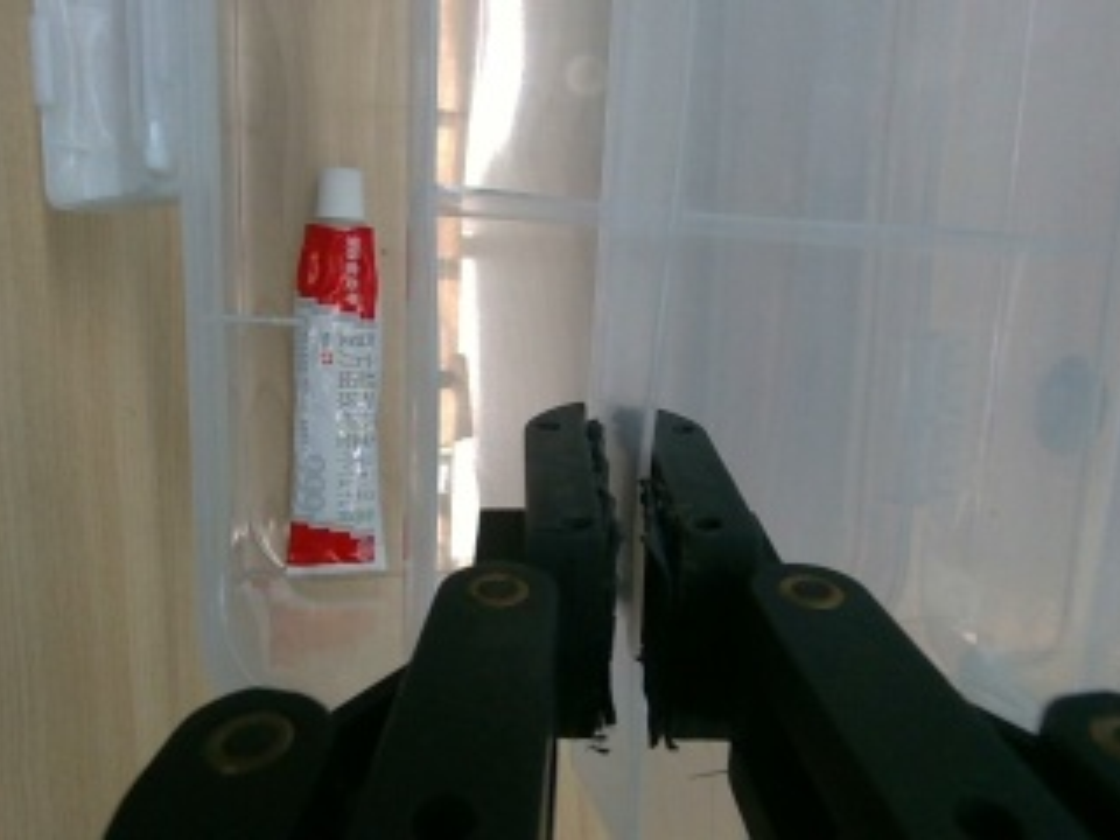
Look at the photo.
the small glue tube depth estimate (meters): 0.223
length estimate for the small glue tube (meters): 0.118
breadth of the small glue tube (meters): 0.024
